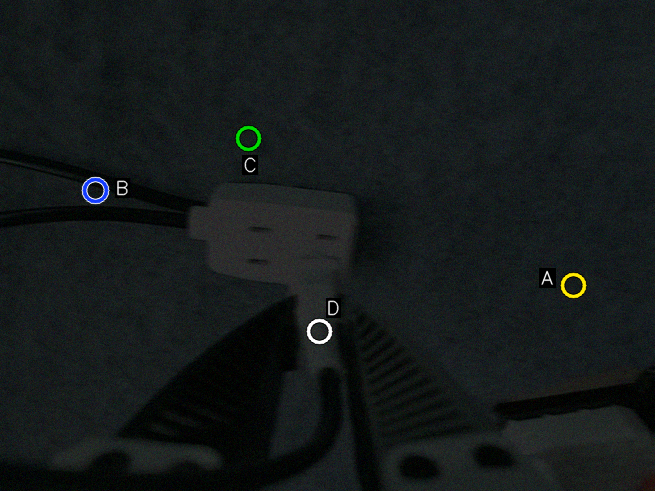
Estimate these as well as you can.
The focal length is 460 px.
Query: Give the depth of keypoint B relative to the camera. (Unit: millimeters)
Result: 179
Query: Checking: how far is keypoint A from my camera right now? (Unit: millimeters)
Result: 186
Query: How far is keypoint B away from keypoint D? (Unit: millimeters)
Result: 113
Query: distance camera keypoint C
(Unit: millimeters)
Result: 167
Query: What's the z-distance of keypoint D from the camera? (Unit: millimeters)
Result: 123
